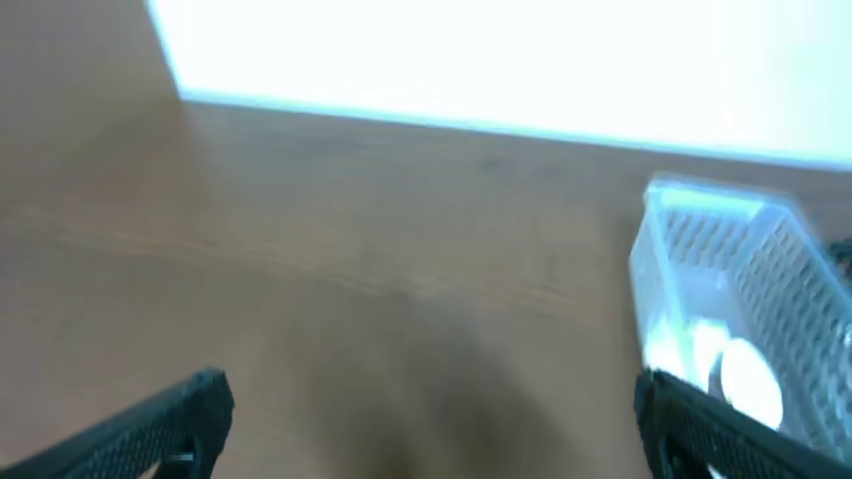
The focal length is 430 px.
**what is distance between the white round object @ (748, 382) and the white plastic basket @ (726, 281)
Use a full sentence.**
In the real scene, the white round object @ (748, 382) and the white plastic basket @ (726, 281) are separated by 4.9 inches, point to point.

